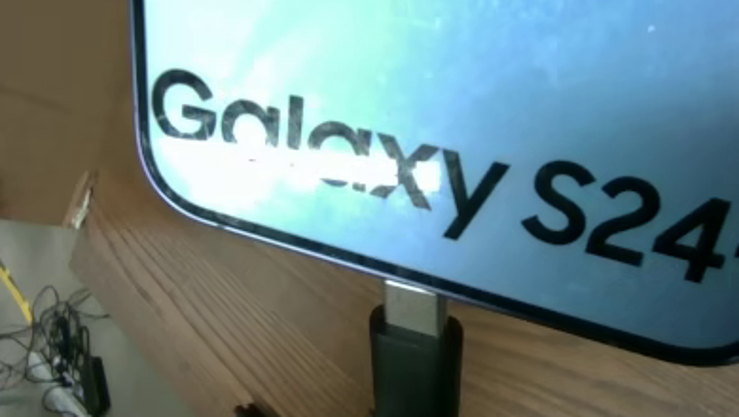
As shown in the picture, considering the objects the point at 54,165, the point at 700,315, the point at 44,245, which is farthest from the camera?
the point at 44,245

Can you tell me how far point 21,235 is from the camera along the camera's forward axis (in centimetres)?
324.4

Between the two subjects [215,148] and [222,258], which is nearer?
[215,148]

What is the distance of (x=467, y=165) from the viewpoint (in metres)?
0.063

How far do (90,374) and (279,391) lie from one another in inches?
92.97

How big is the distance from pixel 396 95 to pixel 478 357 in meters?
0.376

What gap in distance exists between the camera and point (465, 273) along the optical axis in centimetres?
6.7

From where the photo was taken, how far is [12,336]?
124.25 inches

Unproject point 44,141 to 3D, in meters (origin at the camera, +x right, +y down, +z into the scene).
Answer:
(-0.404, -0.083, 0.815)

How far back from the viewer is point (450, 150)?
0.063m

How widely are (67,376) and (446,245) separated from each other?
3044 millimetres

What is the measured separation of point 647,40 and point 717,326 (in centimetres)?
2.9

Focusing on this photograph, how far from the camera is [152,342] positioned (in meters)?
0.689

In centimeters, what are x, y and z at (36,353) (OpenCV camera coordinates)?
(-152.3, 67.2, 295.3)

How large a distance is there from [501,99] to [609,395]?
342 millimetres

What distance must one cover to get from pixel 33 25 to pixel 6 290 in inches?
118.05

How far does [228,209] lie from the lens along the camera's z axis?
0.075 metres

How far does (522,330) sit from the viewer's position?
39.5 centimetres

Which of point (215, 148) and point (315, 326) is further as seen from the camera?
point (315, 326)

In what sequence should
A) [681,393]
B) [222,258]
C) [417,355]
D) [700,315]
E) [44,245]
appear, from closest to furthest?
[700,315] < [417,355] < [681,393] < [222,258] < [44,245]

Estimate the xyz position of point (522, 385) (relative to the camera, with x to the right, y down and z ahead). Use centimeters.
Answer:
(10.0, 11.6, 39.0)

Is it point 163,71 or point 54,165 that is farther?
point 54,165

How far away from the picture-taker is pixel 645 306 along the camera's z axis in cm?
6.0
